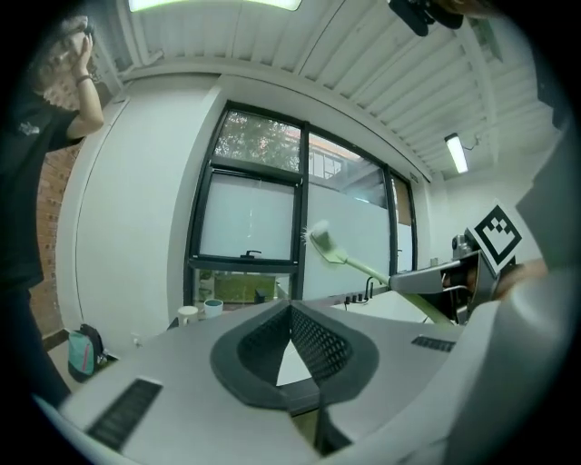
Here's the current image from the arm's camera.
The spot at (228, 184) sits 135 cm from the camera.
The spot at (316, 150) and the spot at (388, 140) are 149 cm apart.
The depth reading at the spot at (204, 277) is 119 cm.
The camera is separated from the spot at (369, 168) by 228 cm.
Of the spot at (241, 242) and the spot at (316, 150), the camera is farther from the spot at (316, 150).
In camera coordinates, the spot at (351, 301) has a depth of 168 cm.
